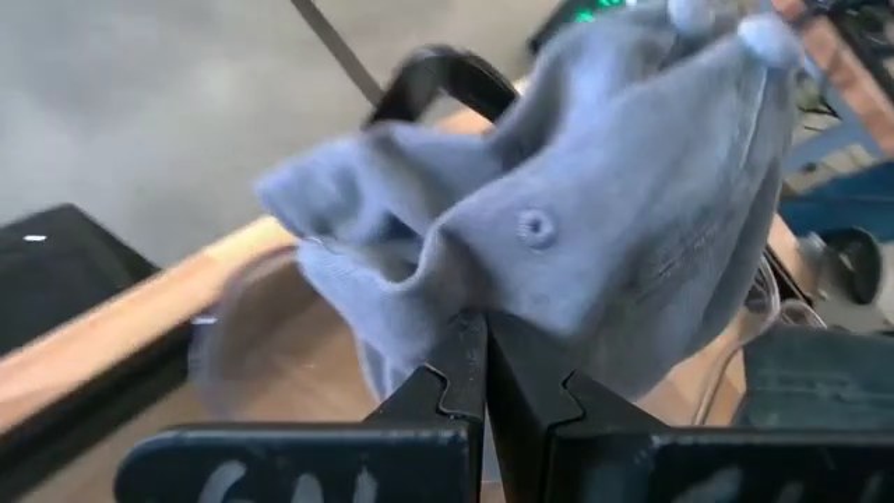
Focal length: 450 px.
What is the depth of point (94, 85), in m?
1.074
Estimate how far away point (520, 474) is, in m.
0.073
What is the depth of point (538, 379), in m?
0.071
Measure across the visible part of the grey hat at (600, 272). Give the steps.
True span ≈ 8.9 cm
Endpoints: (519, 99), (653, 384)
Span in pixels = √((653 - 519)² + (384 - 99)²) = 315 px
